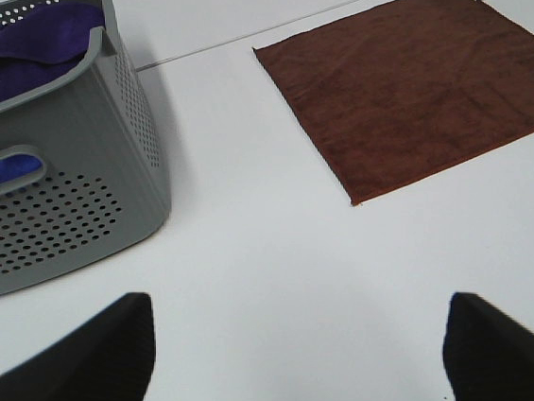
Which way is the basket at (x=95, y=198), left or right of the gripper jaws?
Left

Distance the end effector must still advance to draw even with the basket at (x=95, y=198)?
0.279 meters

